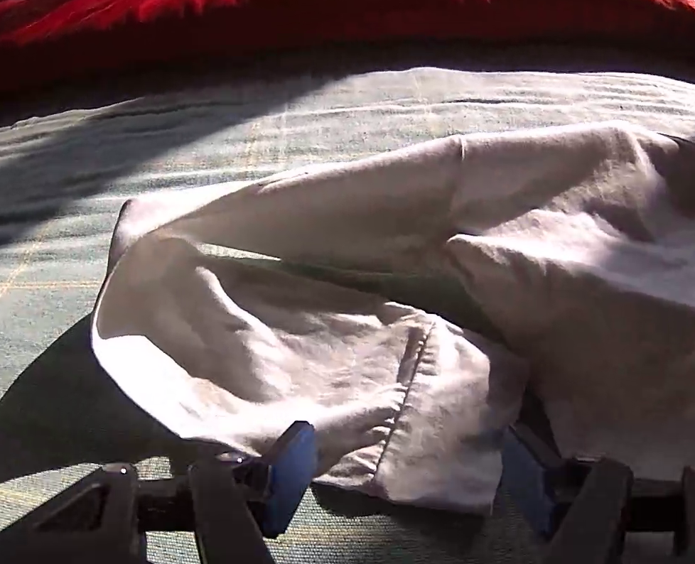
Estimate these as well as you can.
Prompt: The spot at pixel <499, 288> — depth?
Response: approximately 9.9 in

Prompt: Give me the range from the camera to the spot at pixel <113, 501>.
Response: approximately 3.2 in

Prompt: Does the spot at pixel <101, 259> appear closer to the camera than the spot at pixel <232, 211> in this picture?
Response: no

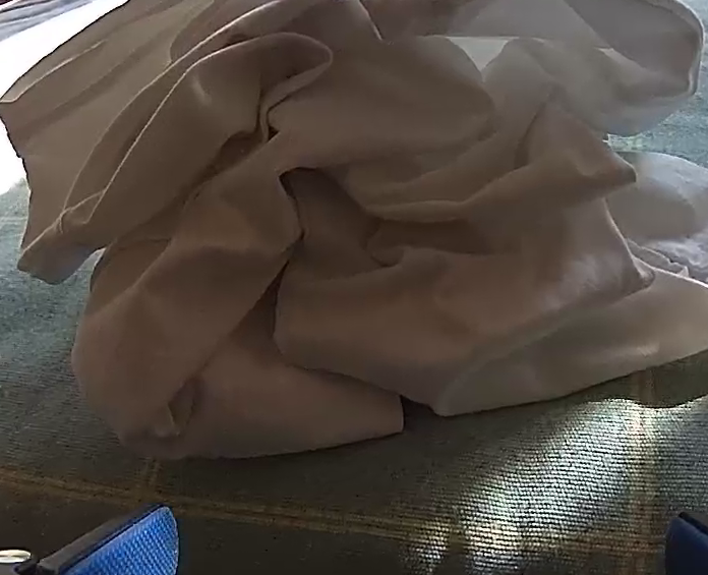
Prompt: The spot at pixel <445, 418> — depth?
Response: approximately 9.2 in

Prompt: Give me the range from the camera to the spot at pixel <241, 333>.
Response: approximately 9.0 in

